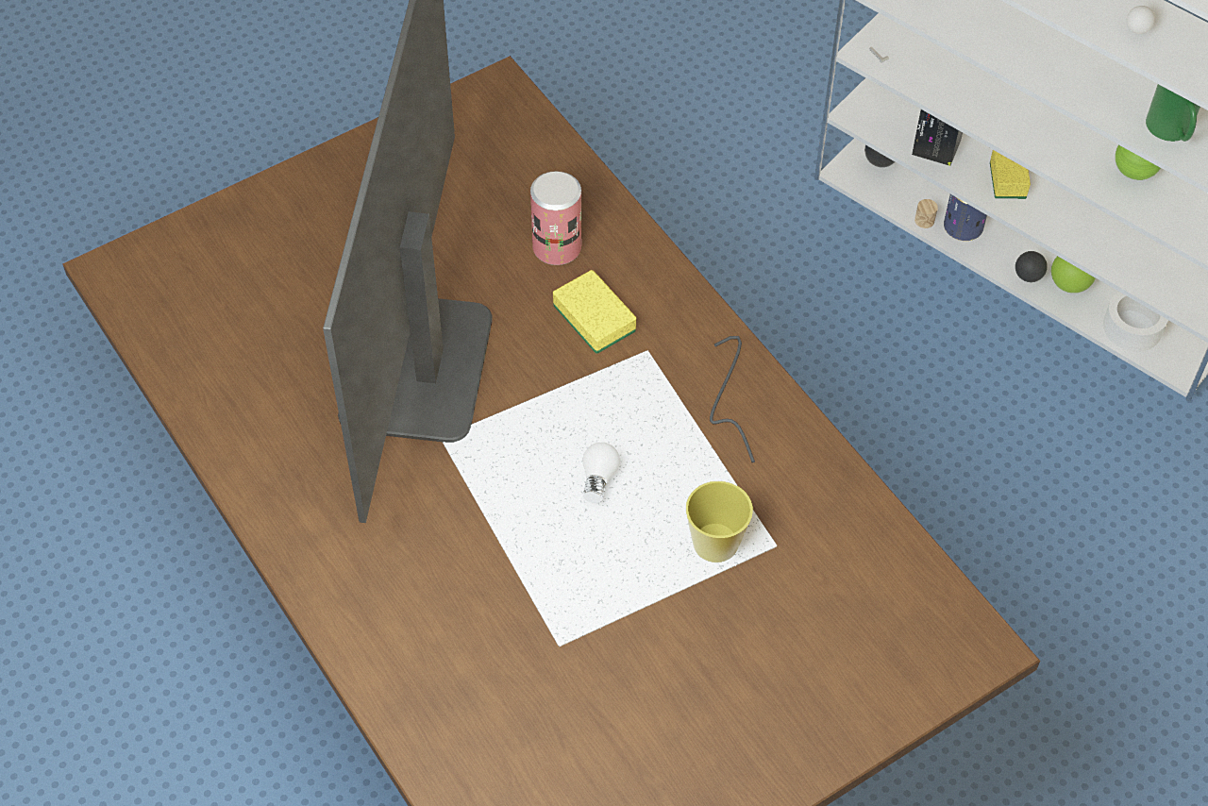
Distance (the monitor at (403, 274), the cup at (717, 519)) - 48 centimeters
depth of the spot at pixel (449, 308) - 259 centimeters
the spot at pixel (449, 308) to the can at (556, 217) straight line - 19 centimeters
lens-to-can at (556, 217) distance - 256 centimeters
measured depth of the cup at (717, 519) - 241 centimeters
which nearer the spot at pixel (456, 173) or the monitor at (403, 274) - The monitor at (403, 274)
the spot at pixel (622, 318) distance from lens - 256 centimeters
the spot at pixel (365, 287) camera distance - 213 centimeters
